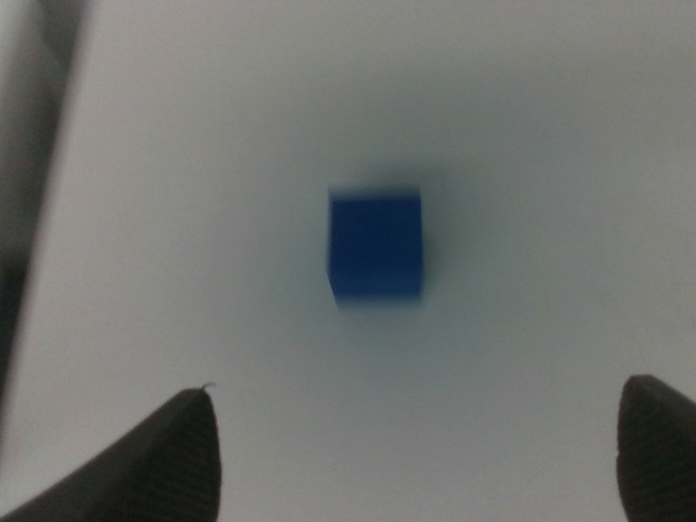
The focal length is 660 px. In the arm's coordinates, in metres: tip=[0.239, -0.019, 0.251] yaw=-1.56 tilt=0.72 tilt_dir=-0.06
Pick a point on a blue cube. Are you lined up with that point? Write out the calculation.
Blue cube: pixel (376, 222)
Spot straight below the gripper: (386, 478)
Error right in the image ≈ -0.004 m
Error up in the image ≈ 0.121 m
Image right, in the arm's axes = (cos(yaw), sin(yaw)) = (cos(-1.56), sin(-1.56)) = (0.011, -1.000)
Image up, in the arm's axes = (-sin(yaw), cos(yaw)) = (1.000, 0.011)
Move = error right × image right + error up × image up = -0.004 × (0.011, -1.000) + 0.121 × (1.000, 0.011) = (0.121, 0.005) m
New position = tip + move = (0.239, -0.019) + (0.121, 0.005) = (0.360, -0.014) m
Distance to move = √(0.121² + 0.005²) = 0.121 m
Lined up (within 0.02 m)? 0.121 ≥ 0.02, so no
